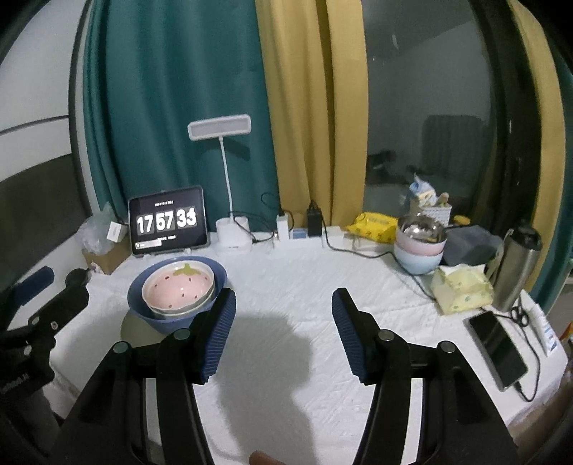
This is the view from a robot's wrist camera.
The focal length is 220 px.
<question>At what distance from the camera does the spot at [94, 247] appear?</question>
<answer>43.9 centimeters</answer>
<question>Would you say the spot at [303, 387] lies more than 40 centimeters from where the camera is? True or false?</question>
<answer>false</answer>
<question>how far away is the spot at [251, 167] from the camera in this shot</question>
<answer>61.6 centimeters</answer>
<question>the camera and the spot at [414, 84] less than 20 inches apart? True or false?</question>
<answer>false</answer>
